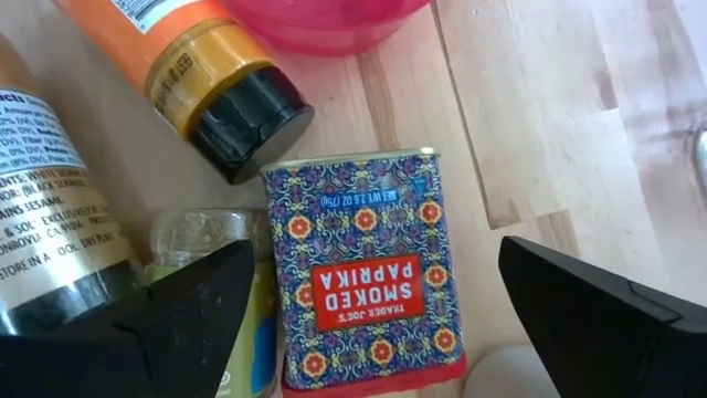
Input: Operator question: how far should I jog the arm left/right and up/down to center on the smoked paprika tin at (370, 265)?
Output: left by 0.4 centimetres, then down by 0.8 centimetres
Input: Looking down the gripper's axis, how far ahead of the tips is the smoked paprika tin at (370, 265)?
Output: approximately 0.8 centimetres
